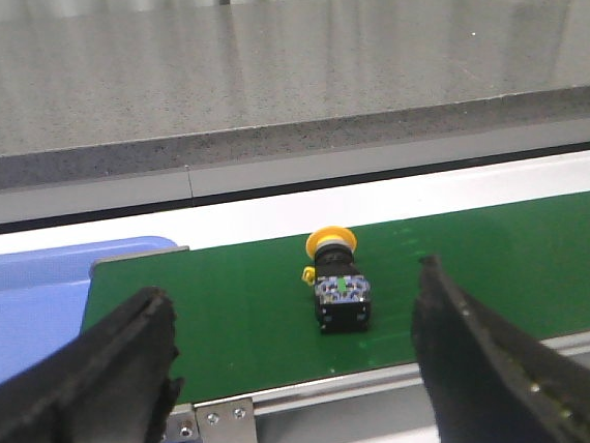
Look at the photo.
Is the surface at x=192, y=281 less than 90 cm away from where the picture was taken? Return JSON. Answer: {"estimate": true}
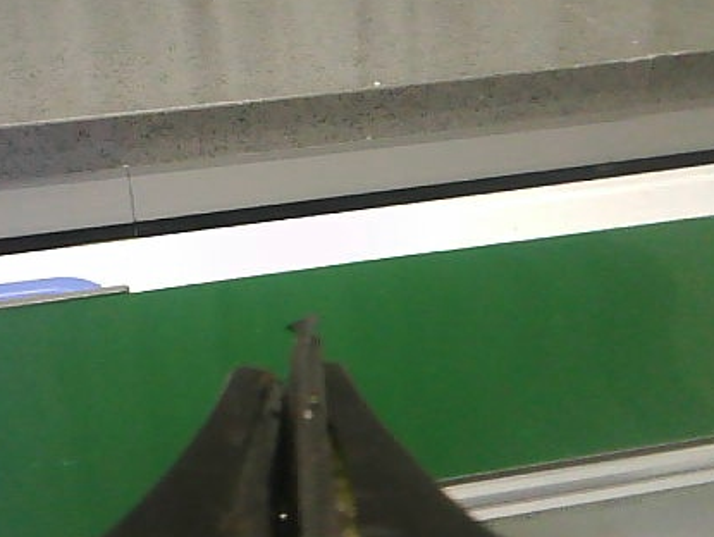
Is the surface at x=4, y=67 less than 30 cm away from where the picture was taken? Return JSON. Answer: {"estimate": false}
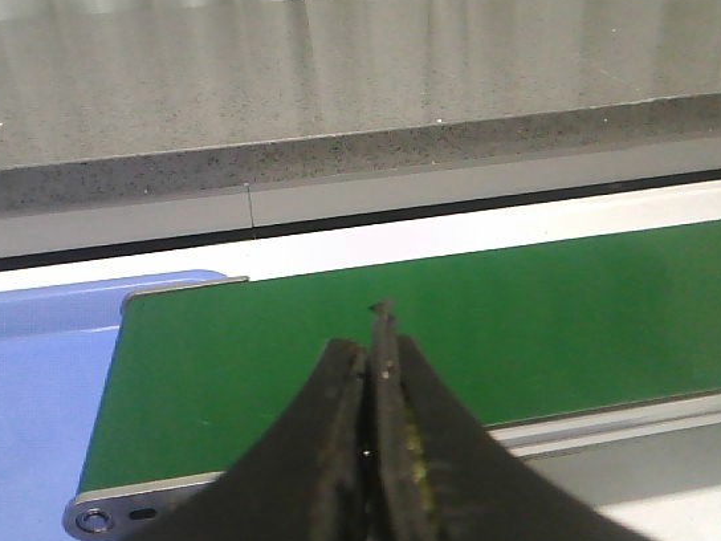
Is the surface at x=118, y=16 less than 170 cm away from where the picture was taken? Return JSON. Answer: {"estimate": true}
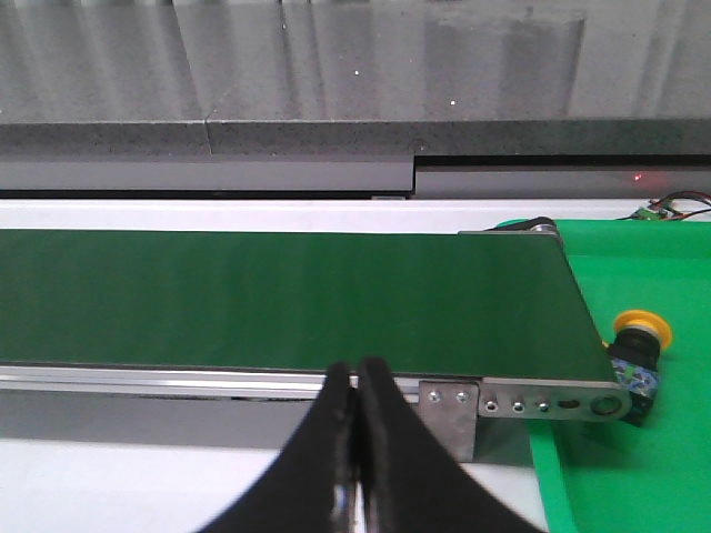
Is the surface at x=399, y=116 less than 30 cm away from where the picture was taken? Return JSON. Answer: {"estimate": false}
